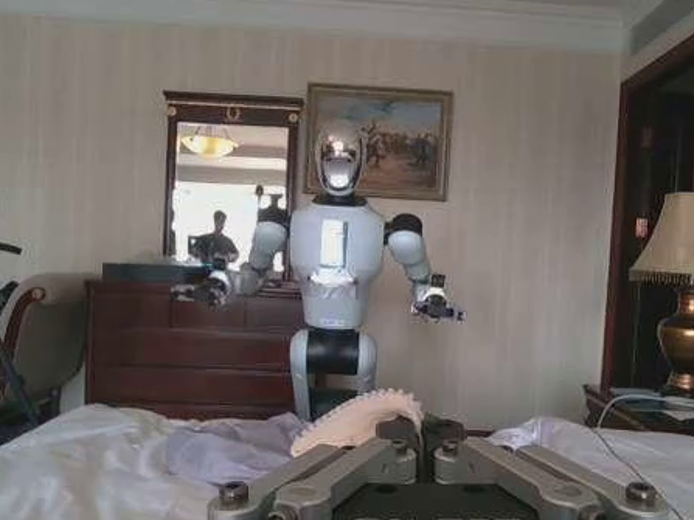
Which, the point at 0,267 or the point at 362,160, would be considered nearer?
the point at 362,160

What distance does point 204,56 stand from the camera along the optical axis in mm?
3473

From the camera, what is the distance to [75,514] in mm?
933

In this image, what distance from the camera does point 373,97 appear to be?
3438 millimetres

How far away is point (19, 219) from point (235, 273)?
7.288ft

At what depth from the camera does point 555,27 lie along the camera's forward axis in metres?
3.441

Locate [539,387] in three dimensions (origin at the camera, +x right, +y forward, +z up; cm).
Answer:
(111.7, 342.3, -73.8)

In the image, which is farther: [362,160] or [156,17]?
[156,17]

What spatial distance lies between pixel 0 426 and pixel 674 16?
3741 millimetres

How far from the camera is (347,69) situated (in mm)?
3460

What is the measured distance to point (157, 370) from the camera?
2.974 meters

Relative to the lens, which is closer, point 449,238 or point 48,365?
point 48,365

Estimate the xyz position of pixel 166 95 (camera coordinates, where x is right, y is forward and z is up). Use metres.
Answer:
(-0.962, 3.375, 0.883)

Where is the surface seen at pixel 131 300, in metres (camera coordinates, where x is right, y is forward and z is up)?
(-1.024, 2.956, -0.195)

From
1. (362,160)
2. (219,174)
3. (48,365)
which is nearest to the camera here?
(362,160)

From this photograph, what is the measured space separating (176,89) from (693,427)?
301.1 centimetres

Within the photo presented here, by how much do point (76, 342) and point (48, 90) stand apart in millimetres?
1421

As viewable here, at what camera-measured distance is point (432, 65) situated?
3.452 meters

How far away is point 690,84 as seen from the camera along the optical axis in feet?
10.152

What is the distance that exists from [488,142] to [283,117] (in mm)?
1155

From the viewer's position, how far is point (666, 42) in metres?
2.952

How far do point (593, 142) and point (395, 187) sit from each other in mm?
1172

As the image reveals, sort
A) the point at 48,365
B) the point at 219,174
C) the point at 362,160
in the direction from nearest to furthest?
the point at 362,160 < the point at 48,365 < the point at 219,174
